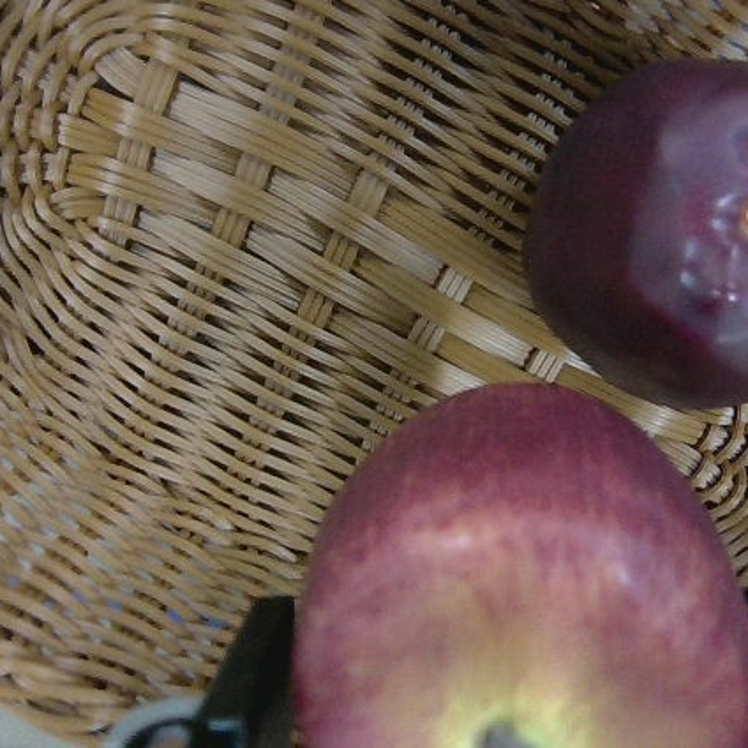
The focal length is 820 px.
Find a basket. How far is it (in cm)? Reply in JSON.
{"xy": [212, 152], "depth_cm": 22.1}
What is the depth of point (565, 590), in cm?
11.6
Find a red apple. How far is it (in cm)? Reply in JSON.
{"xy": [523, 584], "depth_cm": 11.6}
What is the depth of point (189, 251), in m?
0.223
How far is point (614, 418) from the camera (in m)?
0.148
